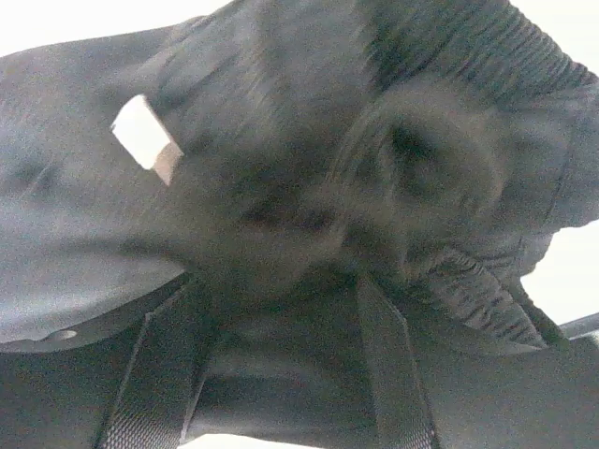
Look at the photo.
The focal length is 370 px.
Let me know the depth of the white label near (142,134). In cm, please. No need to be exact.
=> 11 cm.
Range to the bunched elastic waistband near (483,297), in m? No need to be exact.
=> 0.12 m.
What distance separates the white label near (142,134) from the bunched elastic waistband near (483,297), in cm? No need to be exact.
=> 12 cm.
